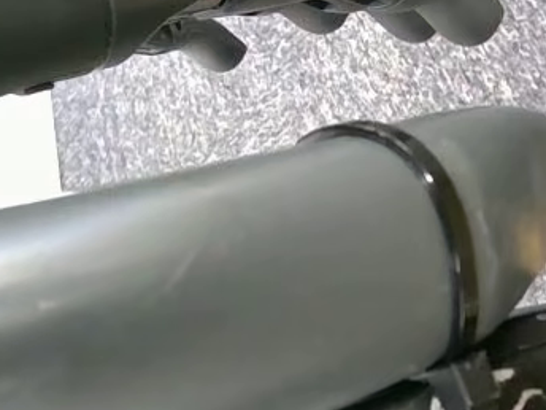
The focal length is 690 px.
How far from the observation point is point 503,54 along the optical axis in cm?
67.8

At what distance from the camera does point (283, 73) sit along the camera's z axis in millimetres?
891

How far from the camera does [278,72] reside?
0.897 m

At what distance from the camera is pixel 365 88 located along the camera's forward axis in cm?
79.4

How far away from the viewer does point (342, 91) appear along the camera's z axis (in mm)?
817

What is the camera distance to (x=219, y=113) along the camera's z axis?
96.2 cm
